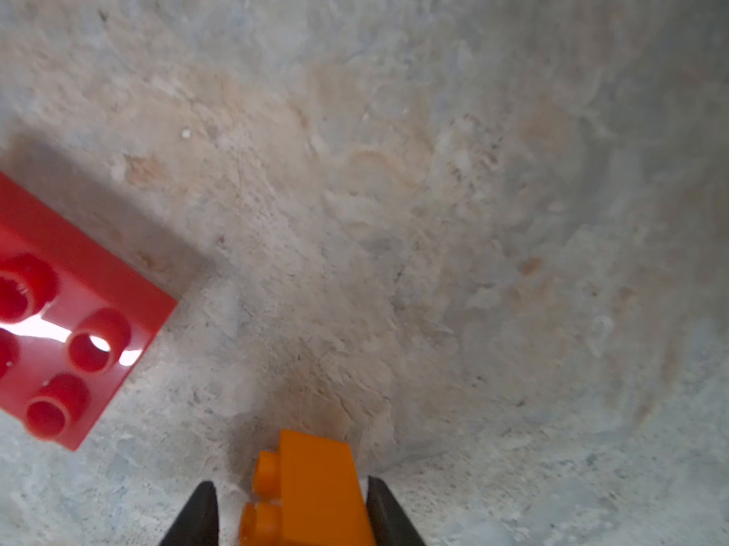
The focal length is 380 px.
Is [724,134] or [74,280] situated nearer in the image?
[74,280]

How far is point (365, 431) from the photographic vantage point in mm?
105

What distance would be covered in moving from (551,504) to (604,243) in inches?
2.89

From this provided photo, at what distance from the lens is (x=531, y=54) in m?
0.092

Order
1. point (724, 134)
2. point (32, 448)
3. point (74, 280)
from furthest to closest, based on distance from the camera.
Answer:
point (724, 134) → point (32, 448) → point (74, 280)

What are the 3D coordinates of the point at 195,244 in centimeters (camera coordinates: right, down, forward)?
(-4.0, -0.6, 8.3)

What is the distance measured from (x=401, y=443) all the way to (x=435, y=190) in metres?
0.064

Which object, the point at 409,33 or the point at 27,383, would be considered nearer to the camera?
the point at 27,383

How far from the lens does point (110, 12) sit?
0.226ft

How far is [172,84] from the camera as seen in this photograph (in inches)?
2.93

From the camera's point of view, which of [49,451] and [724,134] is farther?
[724,134]

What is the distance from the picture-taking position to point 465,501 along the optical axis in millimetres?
119

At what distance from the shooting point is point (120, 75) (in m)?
0.071

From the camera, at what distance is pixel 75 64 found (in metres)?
0.069

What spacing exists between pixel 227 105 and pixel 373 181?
0.036m

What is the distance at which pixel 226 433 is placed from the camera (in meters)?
0.096

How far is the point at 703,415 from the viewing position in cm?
12.8

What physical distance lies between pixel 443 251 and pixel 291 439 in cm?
5.8

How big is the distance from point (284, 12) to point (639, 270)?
0.103 m

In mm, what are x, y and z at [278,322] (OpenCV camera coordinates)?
(-22, 12, 92)

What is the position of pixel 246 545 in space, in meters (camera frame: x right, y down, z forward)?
(-0.025, 0.053, 0.074)

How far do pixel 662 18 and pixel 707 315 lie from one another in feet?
0.228

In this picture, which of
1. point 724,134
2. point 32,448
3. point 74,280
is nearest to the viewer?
point 74,280
